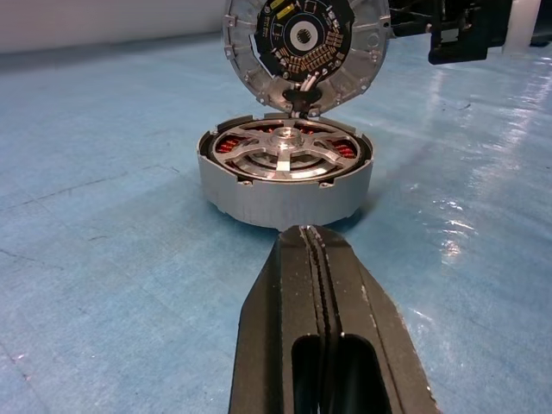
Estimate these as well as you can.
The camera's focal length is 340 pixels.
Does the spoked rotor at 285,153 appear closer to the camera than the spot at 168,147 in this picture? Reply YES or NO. YES.
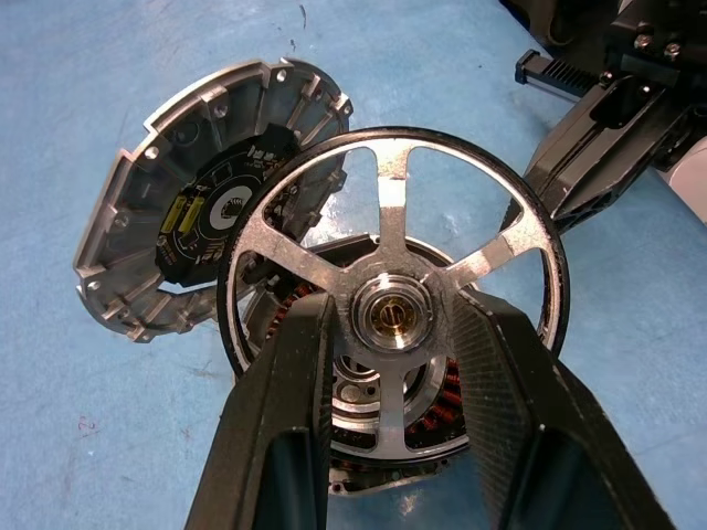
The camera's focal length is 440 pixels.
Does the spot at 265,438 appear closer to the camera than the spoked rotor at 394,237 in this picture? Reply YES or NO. YES.
